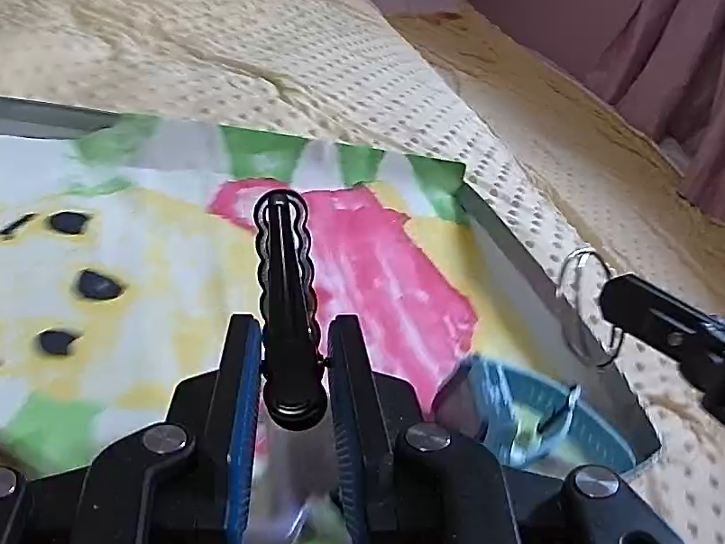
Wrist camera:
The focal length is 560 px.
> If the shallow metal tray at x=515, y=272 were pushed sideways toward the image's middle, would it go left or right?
Left.
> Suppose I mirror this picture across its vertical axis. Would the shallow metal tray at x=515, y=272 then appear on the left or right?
Left.
